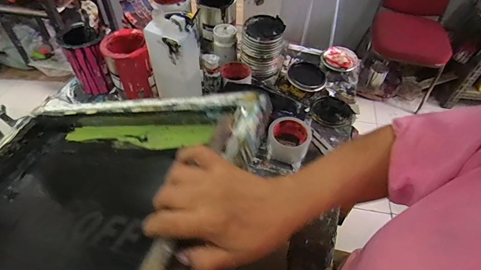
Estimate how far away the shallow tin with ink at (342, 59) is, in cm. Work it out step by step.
Edge pixels: (321, 55), (358, 62)
Physical size: about 11.3 cm
Apparent size = sqrt((358 - 321)^2 + (62 - 55)^2) = 38 px
Focal length: about 290 px
Depth = focal length * physical size / apparent size = 290 * 11.3 / 38 = 86.2 cm
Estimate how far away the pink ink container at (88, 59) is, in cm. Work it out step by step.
Edge pixels: (72, 24), (109, 92)
Physical size: about 19.6 cm
Apparent size = sqrt((109 - 72)^2 + (92 - 24)^2) = 77 px
Depth = focal length * physical size / apparent size = 290 * 19.6 / 77 = 73.8 cm
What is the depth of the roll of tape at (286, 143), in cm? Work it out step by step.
Edge pixels: (298, 118), (277, 161)
Physical size: about 10.5 cm
Apparent size = sqrt((298 - 277)^2 + (161 - 118)^2) = 48 px
Depth = focal length * physical size / apparent size = 290 * 10.5 / 48 = 63.4 cm
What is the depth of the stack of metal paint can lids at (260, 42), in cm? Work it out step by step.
Edge pixels: (266, 15), (256, 77)
Physical size: about 16.5 cm
Apparent size = sqrt((266 - 256)^2 + (77 - 15)^2) = 63 px
Depth = focal length * physical size / apparent size = 290 * 16.5 / 63 = 76.0 cm
